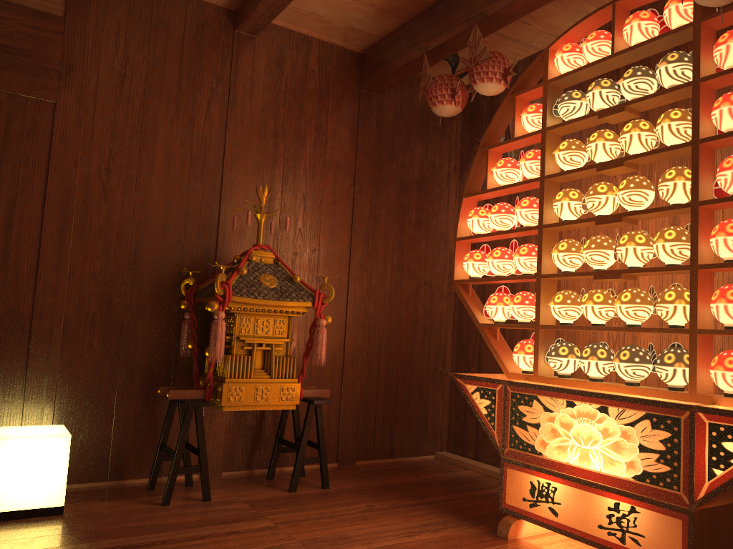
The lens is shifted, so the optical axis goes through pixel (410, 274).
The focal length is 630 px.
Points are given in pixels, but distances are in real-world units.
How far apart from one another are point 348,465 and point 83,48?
8.60 ft

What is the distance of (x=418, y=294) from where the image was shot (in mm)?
4103

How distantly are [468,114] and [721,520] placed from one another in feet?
9.97

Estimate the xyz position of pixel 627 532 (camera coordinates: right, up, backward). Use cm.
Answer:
(73, -88, -215)

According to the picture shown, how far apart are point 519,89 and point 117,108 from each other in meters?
1.98

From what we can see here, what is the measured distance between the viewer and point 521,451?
259 centimetres

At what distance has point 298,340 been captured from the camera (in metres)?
3.62

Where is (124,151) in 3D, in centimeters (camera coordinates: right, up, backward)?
(-142, 61, -314)

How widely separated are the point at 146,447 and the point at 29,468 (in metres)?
0.69

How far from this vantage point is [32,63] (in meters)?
2.93

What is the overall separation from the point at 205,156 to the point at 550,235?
186cm

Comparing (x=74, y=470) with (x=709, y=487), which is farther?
(x=74, y=470)

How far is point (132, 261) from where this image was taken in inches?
124

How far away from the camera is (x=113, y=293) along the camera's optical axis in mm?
3081

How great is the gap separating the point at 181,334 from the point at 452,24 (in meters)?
2.07

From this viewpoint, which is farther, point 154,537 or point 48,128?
point 48,128

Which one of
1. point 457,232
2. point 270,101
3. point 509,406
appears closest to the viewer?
point 509,406

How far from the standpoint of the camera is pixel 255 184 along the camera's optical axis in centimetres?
351

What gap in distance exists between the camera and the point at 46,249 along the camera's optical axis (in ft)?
9.59

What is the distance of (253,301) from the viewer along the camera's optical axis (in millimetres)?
2906

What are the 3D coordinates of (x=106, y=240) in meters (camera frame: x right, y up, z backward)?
(-1.48, 0.17, -3.07)

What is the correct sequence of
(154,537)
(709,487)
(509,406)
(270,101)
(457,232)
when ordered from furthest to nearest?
(270,101) > (457,232) > (509,406) > (154,537) > (709,487)

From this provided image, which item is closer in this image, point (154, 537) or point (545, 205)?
point (154, 537)
